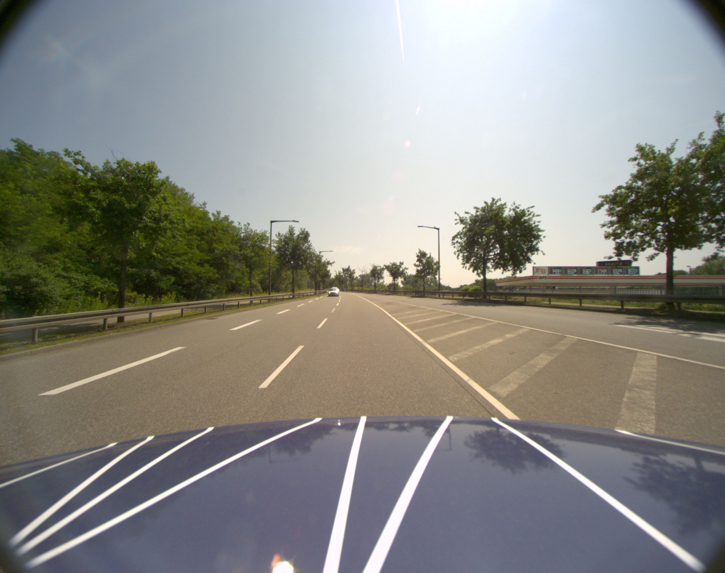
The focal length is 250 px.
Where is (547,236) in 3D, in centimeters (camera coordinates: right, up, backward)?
(1550, 443, -2151)

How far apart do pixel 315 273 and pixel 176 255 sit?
24.6m

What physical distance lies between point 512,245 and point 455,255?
586 cm

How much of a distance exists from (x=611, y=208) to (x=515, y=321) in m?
8.01

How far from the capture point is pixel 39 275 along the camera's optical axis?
1142cm

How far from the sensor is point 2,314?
1095 centimetres

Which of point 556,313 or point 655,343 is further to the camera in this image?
point 556,313

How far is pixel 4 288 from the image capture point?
10.6 metres

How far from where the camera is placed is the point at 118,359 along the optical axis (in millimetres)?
6495

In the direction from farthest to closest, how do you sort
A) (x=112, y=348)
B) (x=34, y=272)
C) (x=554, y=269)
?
(x=554, y=269), (x=34, y=272), (x=112, y=348)

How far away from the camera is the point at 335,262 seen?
4462 cm

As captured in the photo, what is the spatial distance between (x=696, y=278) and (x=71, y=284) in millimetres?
56268

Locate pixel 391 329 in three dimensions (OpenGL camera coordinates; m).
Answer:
(1.09, -1.56, -9.99)

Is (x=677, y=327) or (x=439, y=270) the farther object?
(x=439, y=270)

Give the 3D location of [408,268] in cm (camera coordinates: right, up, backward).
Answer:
(831, 389, -4766)

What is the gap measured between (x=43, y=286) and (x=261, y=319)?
9.26m

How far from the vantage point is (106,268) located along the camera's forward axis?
17.1m

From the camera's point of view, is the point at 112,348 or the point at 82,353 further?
the point at 112,348

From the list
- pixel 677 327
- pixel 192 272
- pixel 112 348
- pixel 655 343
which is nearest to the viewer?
pixel 655 343

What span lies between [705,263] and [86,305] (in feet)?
100.0

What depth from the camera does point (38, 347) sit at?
7326mm

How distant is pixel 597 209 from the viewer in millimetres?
11142

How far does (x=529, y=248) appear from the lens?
22.4 m
